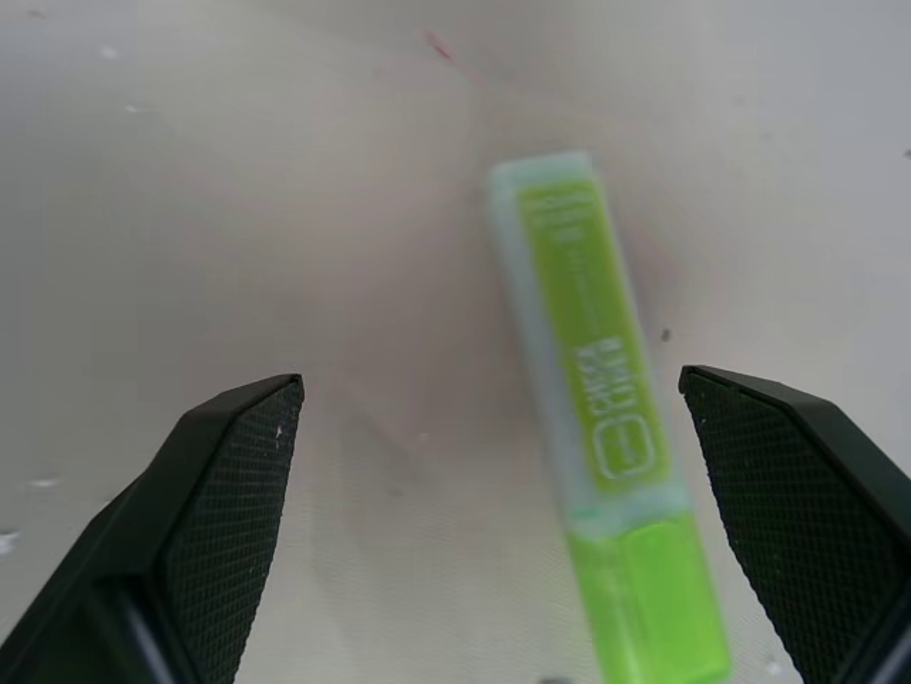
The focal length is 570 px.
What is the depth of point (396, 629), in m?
0.109
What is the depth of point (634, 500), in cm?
11.1
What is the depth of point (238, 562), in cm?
7.1
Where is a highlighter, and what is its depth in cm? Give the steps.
Position in the image: (590, 386)
Edge pixels: (549, 438), (658, 411)
Apparent size = sqrt((658 - 549)^2 + (438 - 411)^2) = 112 px
Real size ≈ 2.3 cm
Distance from the camera = focal length * real size / apparent size = 570 * 2.3 / 112 = 11.7 cm
